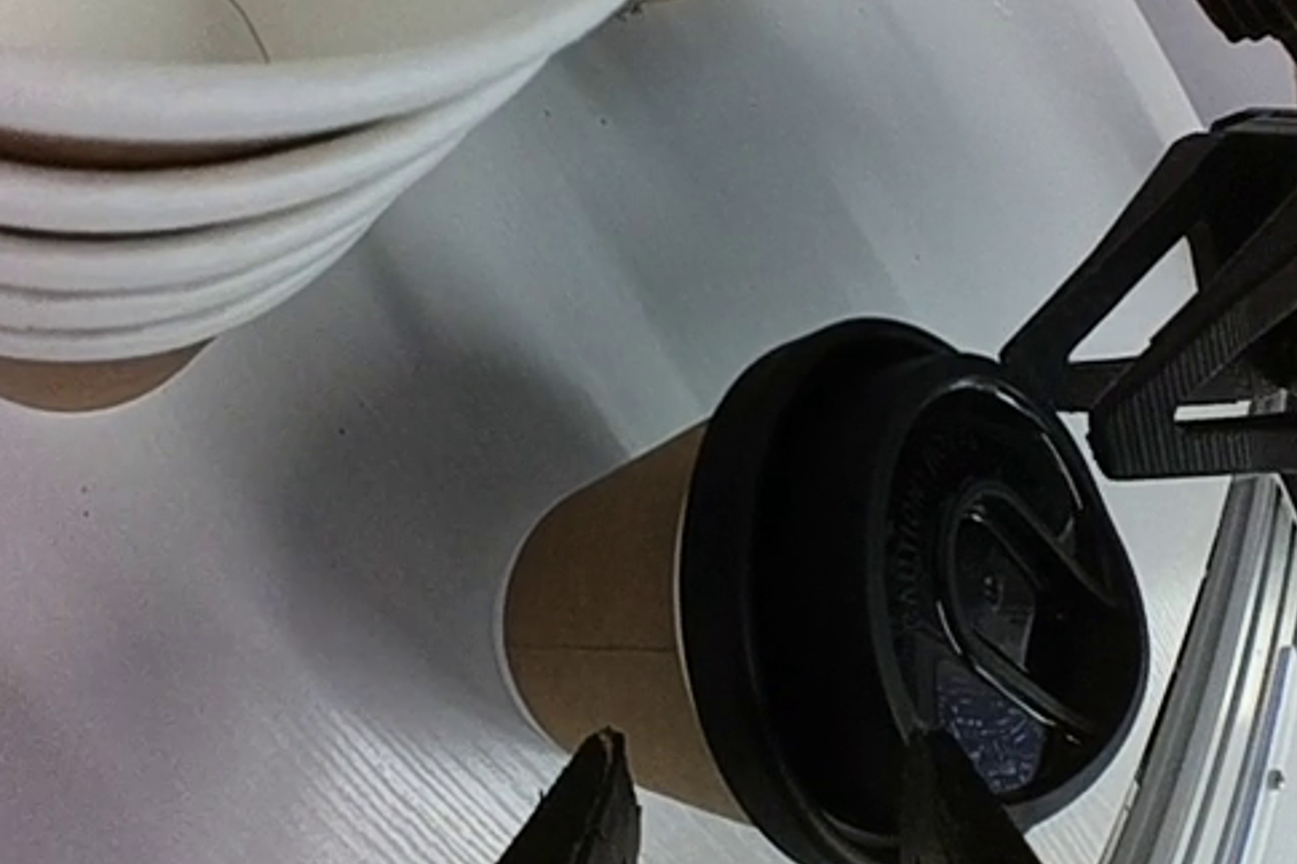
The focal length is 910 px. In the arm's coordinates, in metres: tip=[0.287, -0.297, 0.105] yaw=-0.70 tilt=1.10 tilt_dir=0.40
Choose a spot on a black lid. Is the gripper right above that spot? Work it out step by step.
Black lid: pixel (905, 563)
Spot straight below the gripper: (755, 775)
Gap right in the picture ≈ 0.016 m
Gap up in the picture ≈ 0.026 m
Picture right, in the arm's axes = (cos(yaw), sin(yaw)) = (cos(-0.70), sin(-0.70)) = (0.765, -0.644)
Picture up, in the arm's axes = (-sin(yaw), cos(yaw)) = (0.644, 0.765)
Move = gap right * picture right + gap up * picture up = 0.016 * (0.765, -0.644) + 0.026 * (0.644, 0.765) = (0.029, 0.010) m
New position = tip + move = (0.287, -0.297) + (0.029, 0.010) = (0.316, -0.287) m
Distance to move = sqrt(0.029^2 + 0.010^2) = 0.031 m
Lined up (within 0.02 m)? 0.031 >= 0.02, so no
